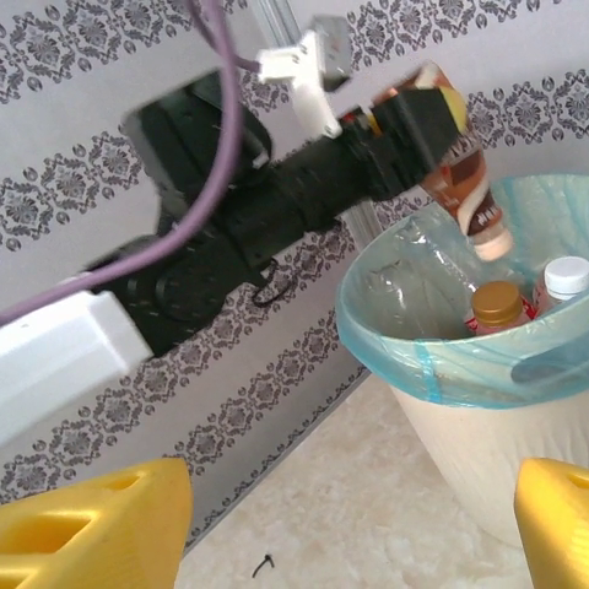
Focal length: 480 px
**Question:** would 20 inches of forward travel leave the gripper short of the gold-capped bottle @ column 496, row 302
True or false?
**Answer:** false

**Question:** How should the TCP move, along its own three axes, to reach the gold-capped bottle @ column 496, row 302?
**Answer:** The hand-frame displacement from the fingertips to the gold-capped bottle @ column 496, row 302 is 4.7 inches right, 4.0 inches down and 11.2 inches forward.

